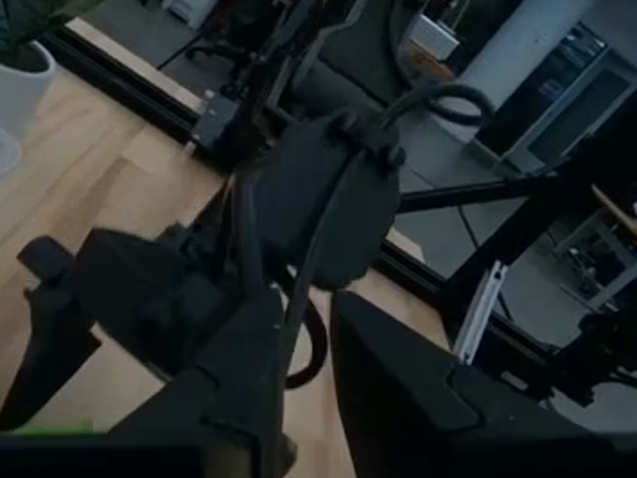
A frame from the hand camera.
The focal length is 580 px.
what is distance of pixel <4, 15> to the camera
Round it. 45cm
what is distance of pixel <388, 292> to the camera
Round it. 78cm
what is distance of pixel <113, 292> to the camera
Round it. 24cm
